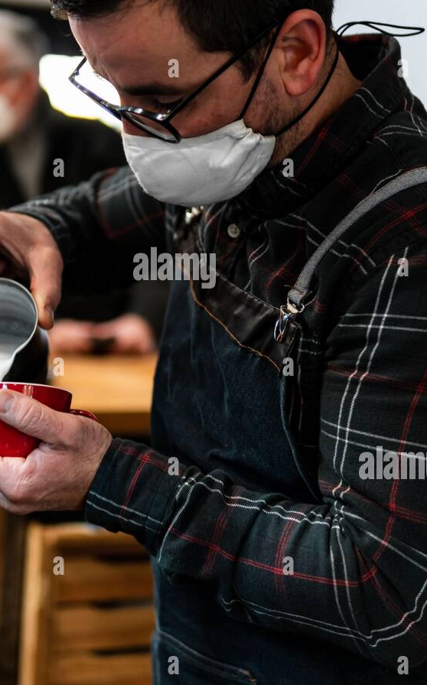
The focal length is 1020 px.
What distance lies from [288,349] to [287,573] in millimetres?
187

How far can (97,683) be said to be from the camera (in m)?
2.02

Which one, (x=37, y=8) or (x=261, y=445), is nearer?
(x=261, y=445)

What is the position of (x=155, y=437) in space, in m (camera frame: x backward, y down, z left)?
(-1.12, 0.10, 0.06)

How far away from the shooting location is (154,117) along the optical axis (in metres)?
0.86

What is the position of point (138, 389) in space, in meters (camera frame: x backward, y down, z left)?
(-2.04, 0.09, 0.15)

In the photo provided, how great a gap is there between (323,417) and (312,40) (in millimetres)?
318

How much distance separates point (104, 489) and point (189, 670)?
1.03ft

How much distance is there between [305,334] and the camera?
847mm

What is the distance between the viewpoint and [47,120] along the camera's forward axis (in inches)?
110

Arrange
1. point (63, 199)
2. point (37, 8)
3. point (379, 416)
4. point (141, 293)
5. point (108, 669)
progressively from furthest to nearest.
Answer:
1. point (37, 8)
2. point (141, 293)
3. point (108, 669)
4. point (63, 199)
5. point (379, 416)

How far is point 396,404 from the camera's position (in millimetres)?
768

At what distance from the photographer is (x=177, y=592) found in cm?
104

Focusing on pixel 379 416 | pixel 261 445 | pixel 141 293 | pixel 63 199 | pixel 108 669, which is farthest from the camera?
pixel 141 293

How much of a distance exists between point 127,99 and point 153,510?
34 centimetres

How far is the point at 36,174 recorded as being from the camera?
2.92 meters

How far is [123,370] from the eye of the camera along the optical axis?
91.6 inches

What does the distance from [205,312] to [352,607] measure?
341mm

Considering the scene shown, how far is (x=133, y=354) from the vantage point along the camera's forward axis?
8.19ft

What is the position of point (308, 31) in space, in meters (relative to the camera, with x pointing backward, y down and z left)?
(-0.85, -0.26, -0.08)

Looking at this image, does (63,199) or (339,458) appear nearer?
(339,458)

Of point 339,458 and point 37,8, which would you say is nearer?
point 339,458

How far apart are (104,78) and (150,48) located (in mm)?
68
